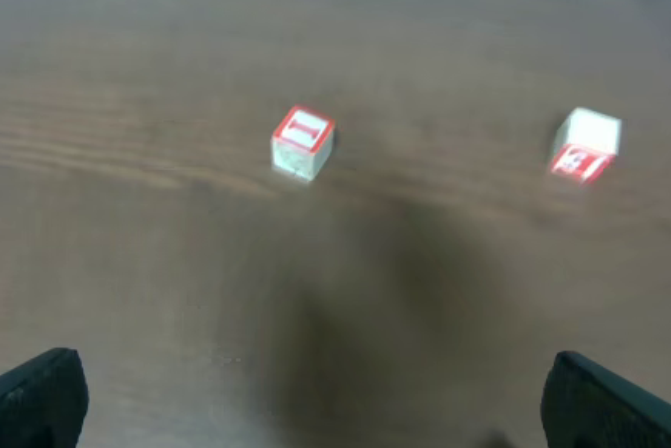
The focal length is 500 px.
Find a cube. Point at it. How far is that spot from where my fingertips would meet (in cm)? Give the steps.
Where the fingertips would meet: pixel (306, 377), depth ~ 9.5 cm
Cube: pixel (304, 132), depth ~ 30.8 cm
Ahead = object depth - fingertip depth = 30.8 - 9.5 = 21.3 cm
Right of the fingertips ~ -0.3 cm
Down from the fingertips ~ -7.5 cm
Total distance = sqrt(ahead**2 + right**2 + down**2) = sqrt(21.3**2 + (-0.3)**2 + (-7.5)**2) = 22.6 cm
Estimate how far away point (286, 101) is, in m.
0.362
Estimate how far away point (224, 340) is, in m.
0.272
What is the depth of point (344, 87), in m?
0.371
